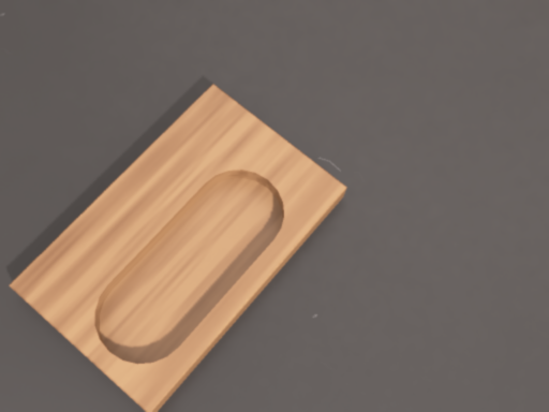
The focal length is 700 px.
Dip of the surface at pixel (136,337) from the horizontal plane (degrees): 0
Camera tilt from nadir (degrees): 21
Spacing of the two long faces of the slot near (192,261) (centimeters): 4
